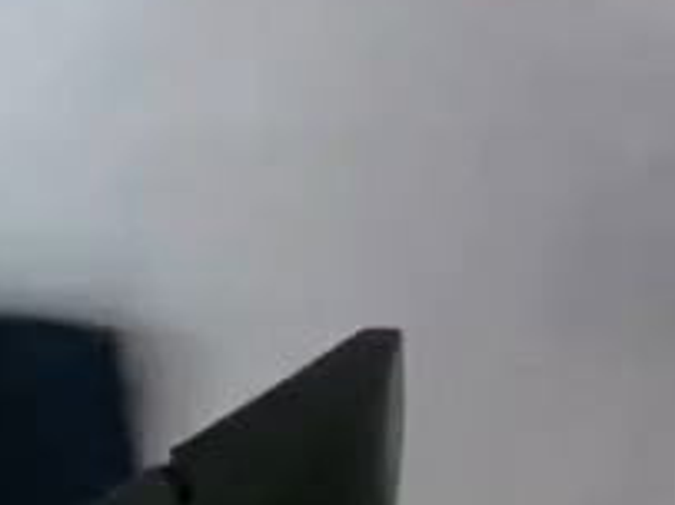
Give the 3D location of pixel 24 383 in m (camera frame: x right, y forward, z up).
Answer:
(-0.087, 0.330, -0.037)

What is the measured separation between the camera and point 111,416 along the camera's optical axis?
333 mm

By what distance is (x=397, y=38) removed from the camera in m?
0.309

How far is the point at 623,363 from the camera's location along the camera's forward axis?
29.1 cm

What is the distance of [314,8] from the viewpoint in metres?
0.317

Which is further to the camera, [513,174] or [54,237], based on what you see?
[54,237]

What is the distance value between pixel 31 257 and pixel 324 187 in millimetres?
95

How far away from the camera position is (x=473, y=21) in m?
0.302

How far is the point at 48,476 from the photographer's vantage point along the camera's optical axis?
0.333 meters

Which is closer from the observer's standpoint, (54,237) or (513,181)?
(513,181)

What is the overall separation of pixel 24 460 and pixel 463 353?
0.131 meters

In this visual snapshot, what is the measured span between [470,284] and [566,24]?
7.8cm

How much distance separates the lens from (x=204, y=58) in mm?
328

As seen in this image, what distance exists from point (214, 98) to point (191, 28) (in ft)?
0.073

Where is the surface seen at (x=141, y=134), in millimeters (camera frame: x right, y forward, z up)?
(-57, 335, 36)

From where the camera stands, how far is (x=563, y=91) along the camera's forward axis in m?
0.294

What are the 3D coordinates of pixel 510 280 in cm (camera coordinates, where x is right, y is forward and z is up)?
(4.9, 30.1, -0.8)

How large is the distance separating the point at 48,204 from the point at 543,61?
0.515ft

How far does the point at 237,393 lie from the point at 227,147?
0.072 m

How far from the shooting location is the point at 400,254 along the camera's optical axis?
311 millimetres
